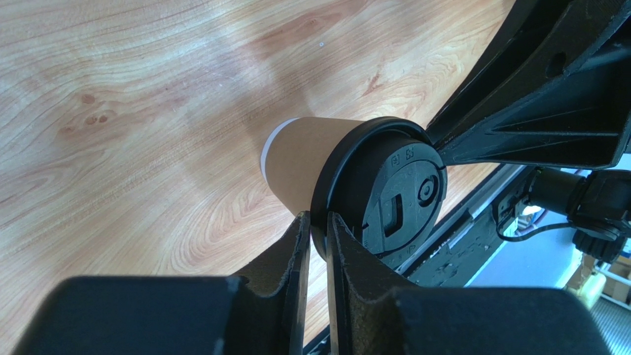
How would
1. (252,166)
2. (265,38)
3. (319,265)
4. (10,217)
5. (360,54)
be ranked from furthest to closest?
(319,265)
(360,54)
(252,166)
(265,38)
(10,217)

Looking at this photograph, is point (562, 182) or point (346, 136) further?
point (562, 182)

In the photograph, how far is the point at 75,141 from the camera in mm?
162

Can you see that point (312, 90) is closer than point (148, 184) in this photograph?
No

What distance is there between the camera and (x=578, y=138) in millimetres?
152

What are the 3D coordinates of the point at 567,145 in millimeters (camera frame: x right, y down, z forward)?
(121, -17, 155)

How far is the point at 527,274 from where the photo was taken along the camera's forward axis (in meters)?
0.654

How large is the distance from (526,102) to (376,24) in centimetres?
15.1

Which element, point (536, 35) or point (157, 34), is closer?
point (536, 35)

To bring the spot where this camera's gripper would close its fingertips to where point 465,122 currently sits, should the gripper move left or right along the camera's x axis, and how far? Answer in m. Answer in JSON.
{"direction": "right", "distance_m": 0.073}

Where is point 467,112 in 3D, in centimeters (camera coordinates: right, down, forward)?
(7.7, -3.6, 16.8)

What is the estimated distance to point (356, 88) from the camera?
0.256 meters

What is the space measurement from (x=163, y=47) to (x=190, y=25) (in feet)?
0.062

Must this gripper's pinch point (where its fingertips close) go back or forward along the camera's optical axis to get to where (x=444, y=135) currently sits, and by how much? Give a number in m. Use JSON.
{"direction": "forward", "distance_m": 0.024}

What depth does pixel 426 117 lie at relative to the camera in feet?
1.045

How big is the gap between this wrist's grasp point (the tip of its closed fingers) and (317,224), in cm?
0.2

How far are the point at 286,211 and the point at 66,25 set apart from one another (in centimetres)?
17.1

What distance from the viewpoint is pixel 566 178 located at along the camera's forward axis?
0.459m

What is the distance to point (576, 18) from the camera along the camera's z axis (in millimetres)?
105

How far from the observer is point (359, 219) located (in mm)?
143

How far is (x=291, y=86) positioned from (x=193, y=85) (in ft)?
0.217

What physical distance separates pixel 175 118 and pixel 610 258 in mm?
946

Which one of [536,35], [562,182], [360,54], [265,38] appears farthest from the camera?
[562,182]

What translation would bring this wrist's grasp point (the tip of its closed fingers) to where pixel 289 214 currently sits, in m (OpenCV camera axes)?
(-0.024, 0.008, 0.108)

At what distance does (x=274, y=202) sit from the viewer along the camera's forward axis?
245 millimetres

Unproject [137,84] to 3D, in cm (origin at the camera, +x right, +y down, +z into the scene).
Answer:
(-9.8, -5.2, 17.0)

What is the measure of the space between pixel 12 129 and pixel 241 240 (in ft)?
0.464
